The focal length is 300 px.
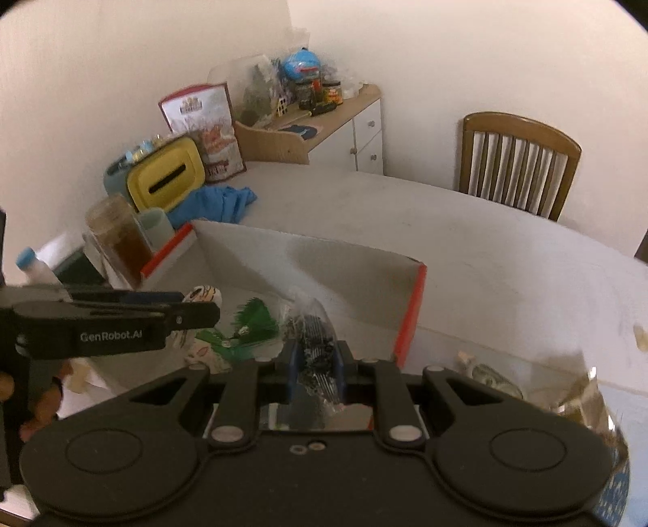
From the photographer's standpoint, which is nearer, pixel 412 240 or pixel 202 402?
pixel 202 402

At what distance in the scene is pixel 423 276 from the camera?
0.238 meters

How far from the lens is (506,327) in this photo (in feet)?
0.998

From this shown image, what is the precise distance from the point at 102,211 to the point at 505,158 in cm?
115.9

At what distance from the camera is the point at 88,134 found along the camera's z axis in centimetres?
47.0

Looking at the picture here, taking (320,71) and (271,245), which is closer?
(271,245)

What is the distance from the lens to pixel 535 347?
0.278 meters

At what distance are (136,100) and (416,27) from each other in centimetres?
91.2

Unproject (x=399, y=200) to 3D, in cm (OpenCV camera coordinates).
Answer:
(14.2, -13.3, 50.2)

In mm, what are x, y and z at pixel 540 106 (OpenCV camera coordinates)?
(772, -588, 700)

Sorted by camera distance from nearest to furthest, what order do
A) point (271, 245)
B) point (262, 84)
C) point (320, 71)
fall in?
point (271, 245)
point (262, 84)
point (320, 71)

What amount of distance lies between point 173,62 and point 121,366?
75.0 cm

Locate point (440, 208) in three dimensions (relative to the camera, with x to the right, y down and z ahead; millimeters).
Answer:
(208, -115, 472)

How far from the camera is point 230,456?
4.9 cm

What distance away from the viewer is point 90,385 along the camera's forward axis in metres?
0.312

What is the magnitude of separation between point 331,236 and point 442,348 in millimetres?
237

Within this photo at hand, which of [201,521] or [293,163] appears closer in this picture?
[201,521]

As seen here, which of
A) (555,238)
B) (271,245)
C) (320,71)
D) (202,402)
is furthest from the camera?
(320,71)

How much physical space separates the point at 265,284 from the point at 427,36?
1.013m

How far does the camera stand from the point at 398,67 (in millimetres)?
882

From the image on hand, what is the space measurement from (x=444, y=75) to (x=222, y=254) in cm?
99.6

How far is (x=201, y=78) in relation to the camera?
682 mm

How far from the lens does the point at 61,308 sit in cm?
10.7
